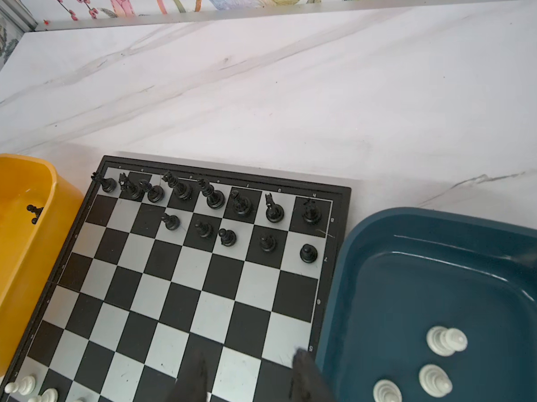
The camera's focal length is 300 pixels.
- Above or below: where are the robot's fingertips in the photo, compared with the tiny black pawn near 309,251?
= below
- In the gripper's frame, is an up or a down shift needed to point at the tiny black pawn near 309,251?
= down
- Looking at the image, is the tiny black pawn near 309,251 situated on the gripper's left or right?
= right
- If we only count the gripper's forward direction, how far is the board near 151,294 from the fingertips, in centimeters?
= 17.0
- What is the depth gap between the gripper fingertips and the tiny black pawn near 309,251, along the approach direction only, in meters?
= 0.148
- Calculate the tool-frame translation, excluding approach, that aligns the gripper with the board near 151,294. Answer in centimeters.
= left 9.3 and down 13.4
